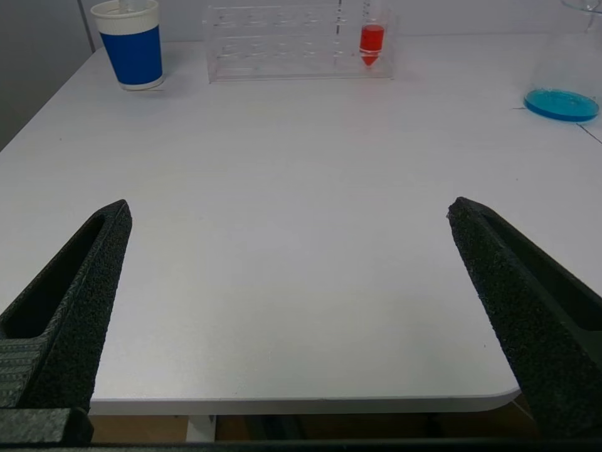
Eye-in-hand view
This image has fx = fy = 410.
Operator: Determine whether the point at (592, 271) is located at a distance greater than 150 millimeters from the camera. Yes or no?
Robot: yes
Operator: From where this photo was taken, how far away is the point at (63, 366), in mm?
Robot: approximately 74 millimeters
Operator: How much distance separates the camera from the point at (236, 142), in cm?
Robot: approximately 41.4 centimeters
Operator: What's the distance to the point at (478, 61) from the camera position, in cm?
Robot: approximately 59.0 centimeters
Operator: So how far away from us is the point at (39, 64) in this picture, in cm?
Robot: approximately 74.2 centimeters
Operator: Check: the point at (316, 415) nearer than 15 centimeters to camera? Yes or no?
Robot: no
